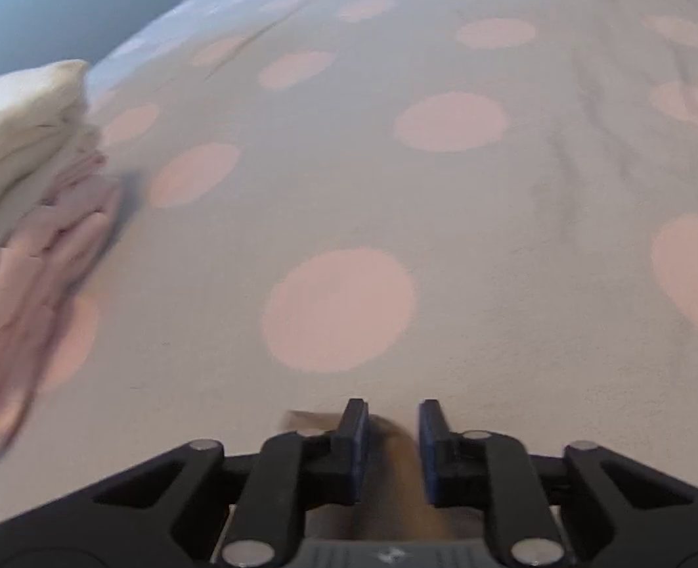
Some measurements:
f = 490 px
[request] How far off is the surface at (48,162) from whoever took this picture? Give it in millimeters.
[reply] About 283 millimeters.
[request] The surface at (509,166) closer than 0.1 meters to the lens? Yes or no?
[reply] no
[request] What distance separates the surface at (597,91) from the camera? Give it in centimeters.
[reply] Close to 29.1 centimeters.
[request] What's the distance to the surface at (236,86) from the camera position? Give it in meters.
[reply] Depth: 0.433 meters.
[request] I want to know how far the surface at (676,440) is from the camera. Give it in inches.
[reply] Looks like 5.8 inches.
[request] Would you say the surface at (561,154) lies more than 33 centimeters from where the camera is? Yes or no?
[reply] no
